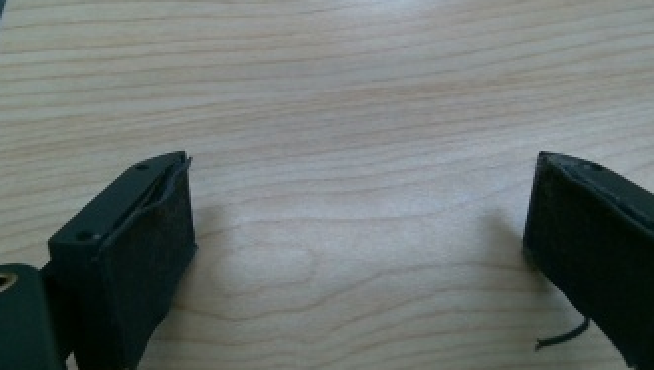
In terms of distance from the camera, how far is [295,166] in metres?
0.118

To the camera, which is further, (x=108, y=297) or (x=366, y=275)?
(x=366, y=275)

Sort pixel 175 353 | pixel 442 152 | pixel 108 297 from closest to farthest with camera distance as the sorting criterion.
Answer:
pixel 108 297 → pixel 175 353 → pixel 442 152

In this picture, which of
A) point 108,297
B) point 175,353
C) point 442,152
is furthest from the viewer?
point 442,152

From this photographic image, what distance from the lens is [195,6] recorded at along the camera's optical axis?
0.460 ft

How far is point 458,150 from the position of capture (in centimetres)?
11.9

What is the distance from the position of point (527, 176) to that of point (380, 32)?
2.43 inches

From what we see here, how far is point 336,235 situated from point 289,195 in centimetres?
1.7

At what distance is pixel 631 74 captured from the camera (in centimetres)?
12.9

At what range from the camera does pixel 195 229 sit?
0.110 meters

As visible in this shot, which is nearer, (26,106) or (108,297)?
(108,297)

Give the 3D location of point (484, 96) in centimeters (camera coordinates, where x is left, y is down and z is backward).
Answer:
(-4.6, -2.6, -12.6)

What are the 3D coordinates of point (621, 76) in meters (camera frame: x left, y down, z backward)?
(-0.087, -0.032, -0.128)

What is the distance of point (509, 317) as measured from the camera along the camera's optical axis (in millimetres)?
102

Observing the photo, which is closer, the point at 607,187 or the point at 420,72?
the point at 607,187

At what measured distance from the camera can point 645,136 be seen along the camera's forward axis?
12.1 centimetres

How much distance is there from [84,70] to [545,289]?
0.143m

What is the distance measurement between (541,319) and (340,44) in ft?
0.306

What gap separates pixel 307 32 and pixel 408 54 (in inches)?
1.29

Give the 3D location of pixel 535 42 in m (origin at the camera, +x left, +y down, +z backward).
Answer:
(-0.065, -0.044, -0.133)

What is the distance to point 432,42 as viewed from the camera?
0.134 meters

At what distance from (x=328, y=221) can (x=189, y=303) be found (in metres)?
0.039

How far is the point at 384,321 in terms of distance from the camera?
0.101 meters
